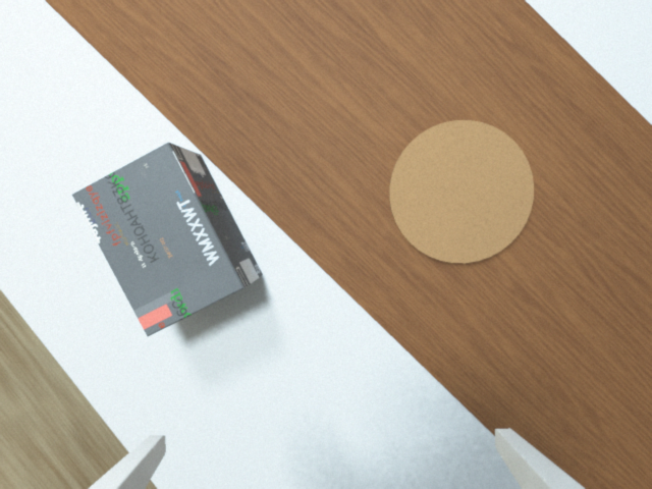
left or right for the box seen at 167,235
I'm going with left.
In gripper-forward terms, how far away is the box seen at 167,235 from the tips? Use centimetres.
14 cm ahead.
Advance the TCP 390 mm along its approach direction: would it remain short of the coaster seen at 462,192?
nope
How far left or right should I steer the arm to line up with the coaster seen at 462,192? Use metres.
I'd say 0.09 m to the right.
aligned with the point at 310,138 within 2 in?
nope
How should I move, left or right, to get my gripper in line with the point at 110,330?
Left, judging by the image.
